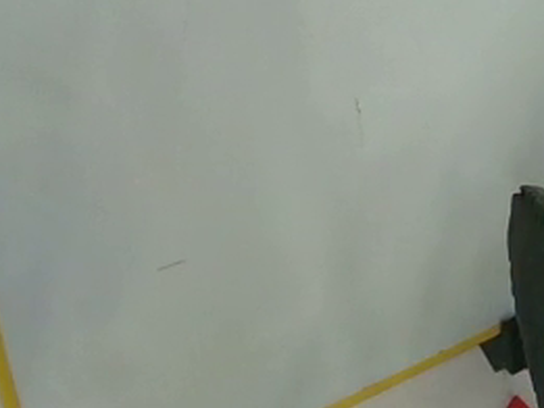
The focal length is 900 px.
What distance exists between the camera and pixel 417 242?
401 millimetres

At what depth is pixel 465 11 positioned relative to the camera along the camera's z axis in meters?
0.359

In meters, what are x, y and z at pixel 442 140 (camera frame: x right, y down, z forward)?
(0.072, -0.028, 0.383)

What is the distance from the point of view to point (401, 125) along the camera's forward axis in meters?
0.368

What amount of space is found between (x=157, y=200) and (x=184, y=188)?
0.036ft

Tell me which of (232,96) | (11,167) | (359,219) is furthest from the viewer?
(359,219)

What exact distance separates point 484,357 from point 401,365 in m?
0.070

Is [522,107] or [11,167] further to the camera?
[522,107]

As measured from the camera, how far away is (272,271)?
366 millimetres

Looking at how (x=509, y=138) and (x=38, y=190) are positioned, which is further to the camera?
(x=509, y=138)

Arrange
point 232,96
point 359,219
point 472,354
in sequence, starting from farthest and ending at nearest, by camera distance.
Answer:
point 472,354
point 359,219
point 232,96

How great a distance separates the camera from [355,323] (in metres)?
0.402

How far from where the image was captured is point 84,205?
31.1 cm

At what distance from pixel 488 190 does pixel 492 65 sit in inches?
2.38

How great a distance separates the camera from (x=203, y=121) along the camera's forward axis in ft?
1.054

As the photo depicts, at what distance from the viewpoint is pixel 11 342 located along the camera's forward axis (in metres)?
0.320

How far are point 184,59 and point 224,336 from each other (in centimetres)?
11.9

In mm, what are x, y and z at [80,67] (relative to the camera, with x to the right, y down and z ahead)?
(-63, -45, 289)

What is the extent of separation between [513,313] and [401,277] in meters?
0.082

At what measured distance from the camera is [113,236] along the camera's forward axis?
0.323 meters

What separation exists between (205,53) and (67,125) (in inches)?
2.11

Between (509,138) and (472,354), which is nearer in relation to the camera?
(509,138)

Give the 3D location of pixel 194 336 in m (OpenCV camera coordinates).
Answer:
(-0.030, 0.051, 0.360)
